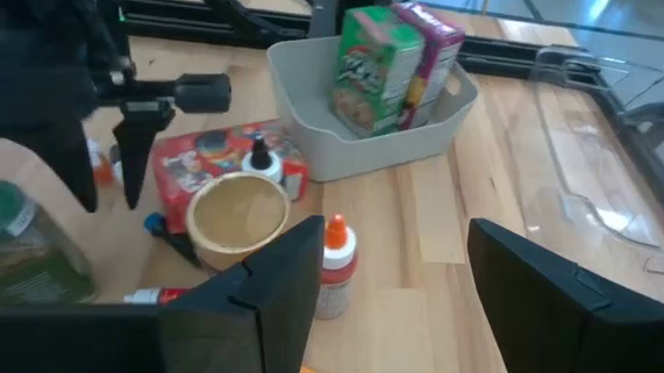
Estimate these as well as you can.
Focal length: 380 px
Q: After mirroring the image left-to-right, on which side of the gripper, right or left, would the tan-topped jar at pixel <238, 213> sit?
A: Right
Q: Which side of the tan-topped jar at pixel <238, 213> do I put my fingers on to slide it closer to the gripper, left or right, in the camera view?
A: Left
